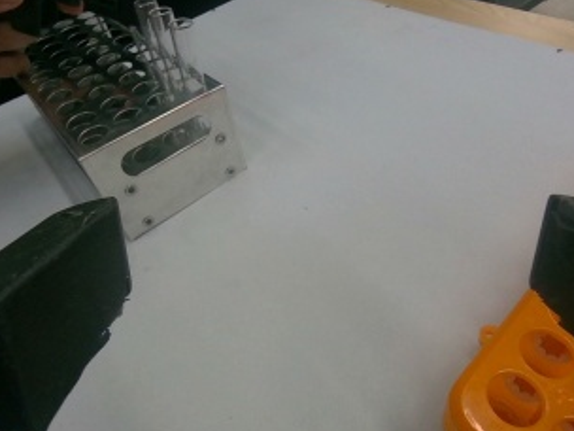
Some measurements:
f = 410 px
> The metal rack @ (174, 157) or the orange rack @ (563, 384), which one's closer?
orange rack
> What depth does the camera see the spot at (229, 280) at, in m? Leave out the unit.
0.25
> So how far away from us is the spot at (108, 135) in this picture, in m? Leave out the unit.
0.25
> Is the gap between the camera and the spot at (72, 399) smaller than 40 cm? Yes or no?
Yes.
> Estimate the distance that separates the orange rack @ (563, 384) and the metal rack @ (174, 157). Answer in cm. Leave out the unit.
24
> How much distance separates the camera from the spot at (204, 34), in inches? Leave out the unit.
20
